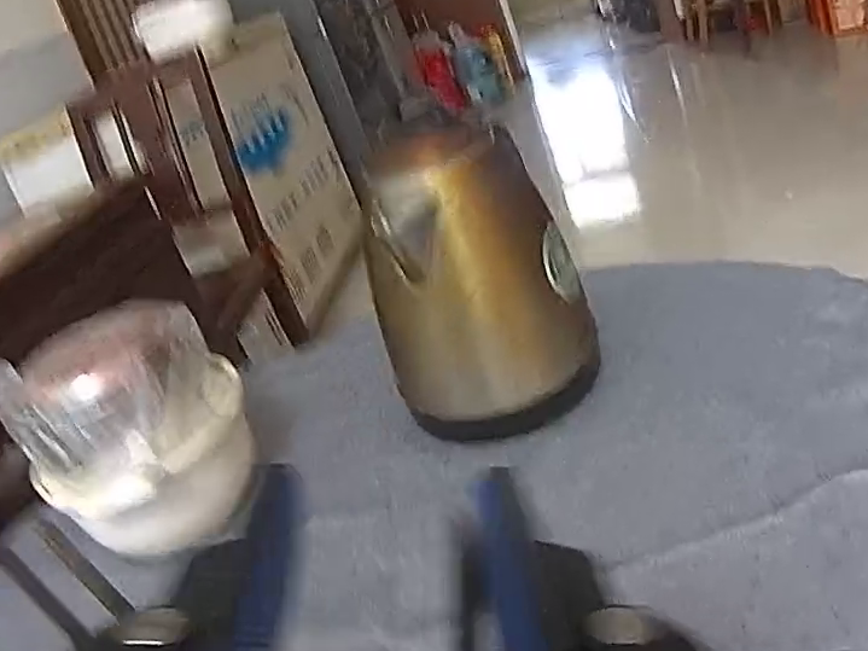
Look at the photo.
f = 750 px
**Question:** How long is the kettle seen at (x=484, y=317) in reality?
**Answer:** About 20.9 cm

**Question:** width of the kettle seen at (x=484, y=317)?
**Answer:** About 13.8 cm

